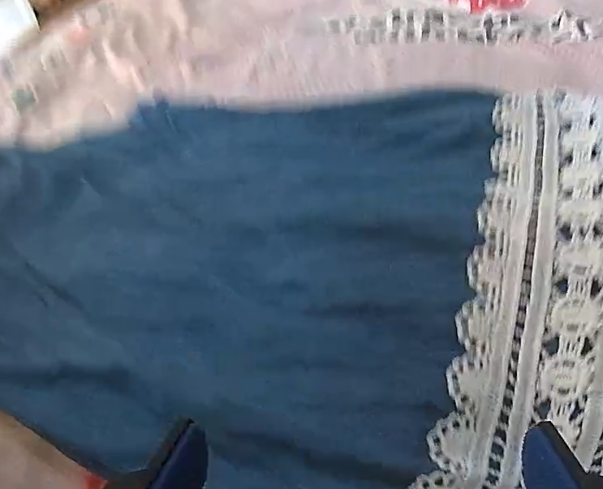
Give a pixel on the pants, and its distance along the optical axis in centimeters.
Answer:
(206, 270), 21.2 centimeters

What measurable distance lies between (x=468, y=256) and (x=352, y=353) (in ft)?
0.166

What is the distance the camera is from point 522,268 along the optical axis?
0.484 ft

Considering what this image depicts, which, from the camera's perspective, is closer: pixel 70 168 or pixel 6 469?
pixel 6 469

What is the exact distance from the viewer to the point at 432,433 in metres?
0.131

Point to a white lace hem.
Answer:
(564,334)

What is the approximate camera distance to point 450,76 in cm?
28.6

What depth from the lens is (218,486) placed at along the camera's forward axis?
0.151 m

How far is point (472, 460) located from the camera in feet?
0.397

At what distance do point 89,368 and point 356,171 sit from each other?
0.144m

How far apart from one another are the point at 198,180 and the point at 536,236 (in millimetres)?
167

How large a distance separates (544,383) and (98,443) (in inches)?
6.50

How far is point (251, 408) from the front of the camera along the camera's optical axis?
0.161 meters

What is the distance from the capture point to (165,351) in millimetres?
190

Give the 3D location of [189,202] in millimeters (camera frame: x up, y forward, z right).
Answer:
(22, 246, -56)

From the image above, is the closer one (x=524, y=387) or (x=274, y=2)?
(x=524, y=387)

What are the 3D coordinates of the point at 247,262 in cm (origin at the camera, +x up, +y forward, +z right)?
(-0.7, 20.6, -2.3)

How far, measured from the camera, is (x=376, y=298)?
0.167 m
